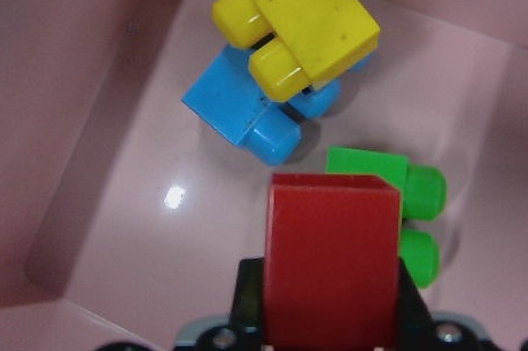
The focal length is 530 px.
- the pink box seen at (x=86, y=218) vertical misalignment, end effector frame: 0.025 m down
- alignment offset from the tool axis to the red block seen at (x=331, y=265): 0.001 m to the right / 0.020 m up
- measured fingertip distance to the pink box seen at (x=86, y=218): 0.185 m
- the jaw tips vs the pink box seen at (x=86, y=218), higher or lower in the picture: lower
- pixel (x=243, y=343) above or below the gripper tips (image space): below
